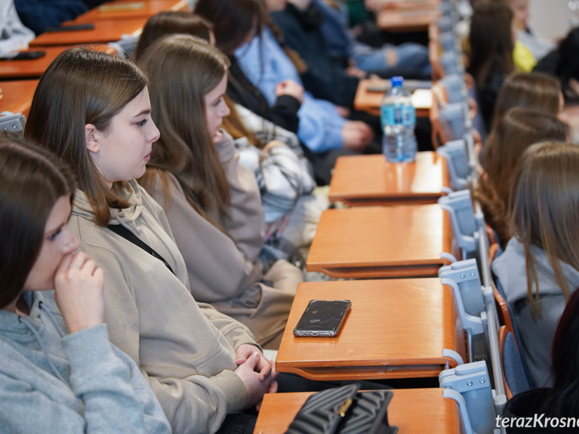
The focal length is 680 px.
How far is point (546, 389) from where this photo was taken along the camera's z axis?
128cm

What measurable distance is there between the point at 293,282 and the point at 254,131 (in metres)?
0.77

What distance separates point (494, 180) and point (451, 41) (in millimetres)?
2576

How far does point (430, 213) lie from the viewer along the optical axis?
216cm

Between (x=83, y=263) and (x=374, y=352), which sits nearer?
(x=83, y=263)

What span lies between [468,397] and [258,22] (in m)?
2.10

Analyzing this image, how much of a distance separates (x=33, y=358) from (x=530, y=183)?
1413 mm

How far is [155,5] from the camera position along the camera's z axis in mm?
3383

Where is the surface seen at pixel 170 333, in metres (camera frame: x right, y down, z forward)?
(-0.27, 0.26, 1.51)

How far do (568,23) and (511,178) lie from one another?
589cm

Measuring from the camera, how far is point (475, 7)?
15.1 ft

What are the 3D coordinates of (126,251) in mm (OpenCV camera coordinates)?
(-355, 76, 1467)

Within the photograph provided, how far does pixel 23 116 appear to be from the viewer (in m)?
1.69

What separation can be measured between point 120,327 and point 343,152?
243 centimetres

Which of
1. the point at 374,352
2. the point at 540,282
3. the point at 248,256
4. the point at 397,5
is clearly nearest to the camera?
the point at 374,352

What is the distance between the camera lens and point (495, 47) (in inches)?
164

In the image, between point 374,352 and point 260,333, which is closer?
point 374,352

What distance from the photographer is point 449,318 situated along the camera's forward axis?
1.56 metres

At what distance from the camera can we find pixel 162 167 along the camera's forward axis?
196 cm

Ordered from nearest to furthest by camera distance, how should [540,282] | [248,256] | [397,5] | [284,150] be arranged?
[540,282]
[248,256]
[284,150]
[397,5]

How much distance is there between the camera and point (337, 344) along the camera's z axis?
1.50 metres

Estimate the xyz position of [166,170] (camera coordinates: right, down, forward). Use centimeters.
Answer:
(-36, -14, 196)
